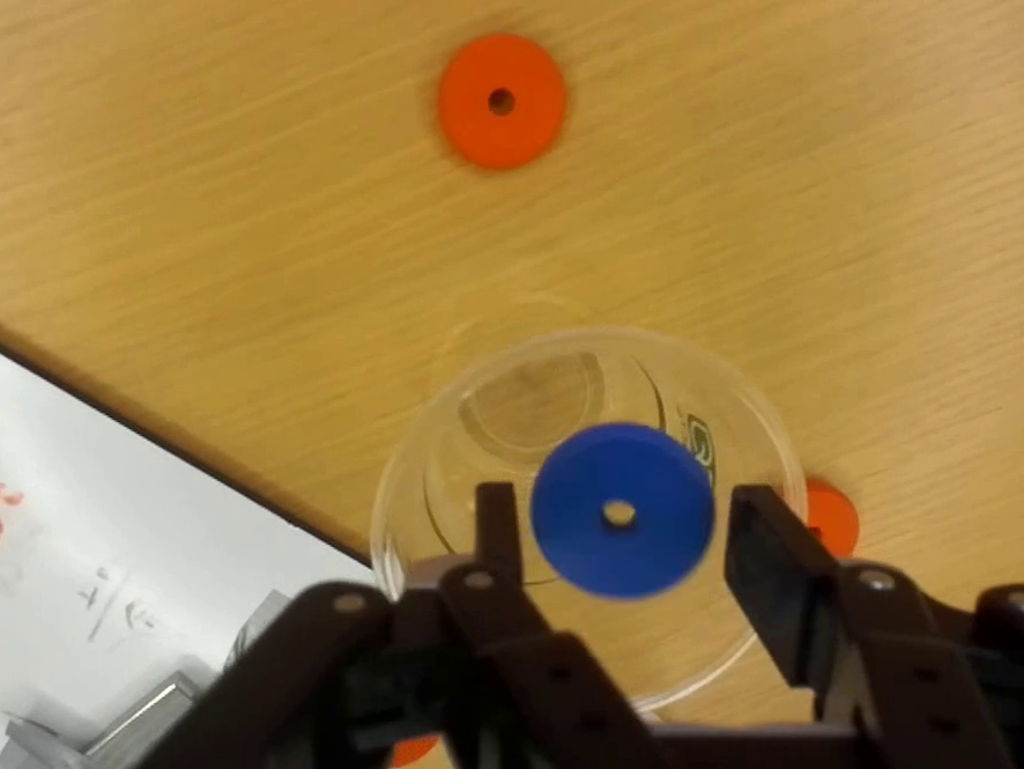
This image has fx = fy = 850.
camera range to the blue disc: 161 millimetres.
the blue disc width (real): 34 millimetres.
